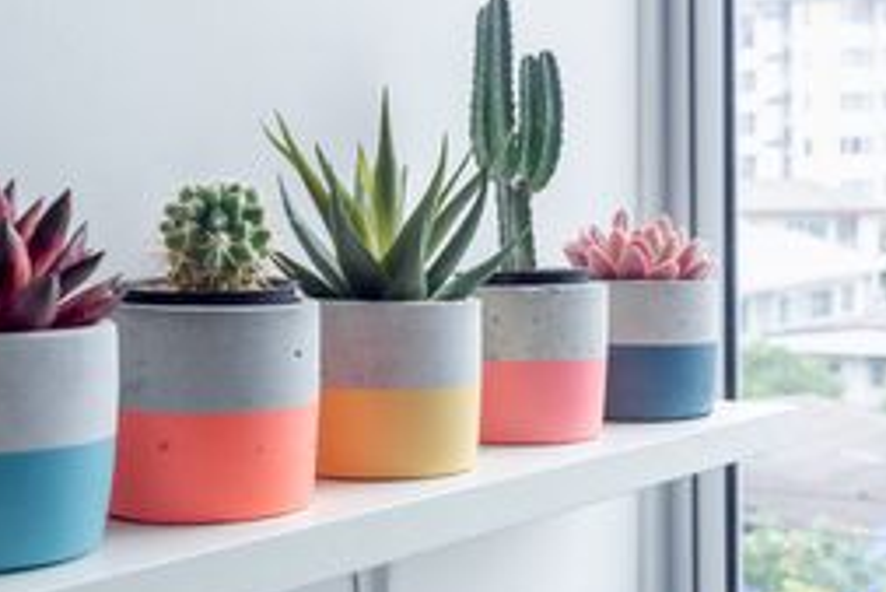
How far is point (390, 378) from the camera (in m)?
0.787
